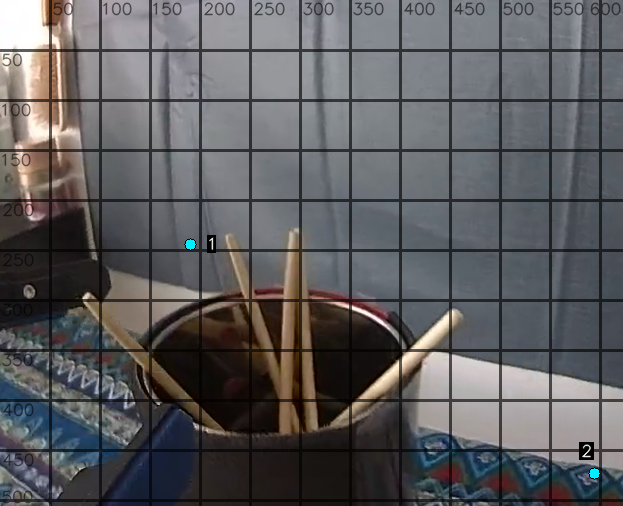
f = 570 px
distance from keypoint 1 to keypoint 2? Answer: approximately 45.3 cm
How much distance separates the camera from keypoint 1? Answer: approximately 60.8 cm
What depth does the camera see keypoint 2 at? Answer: approximately 32.6 cm
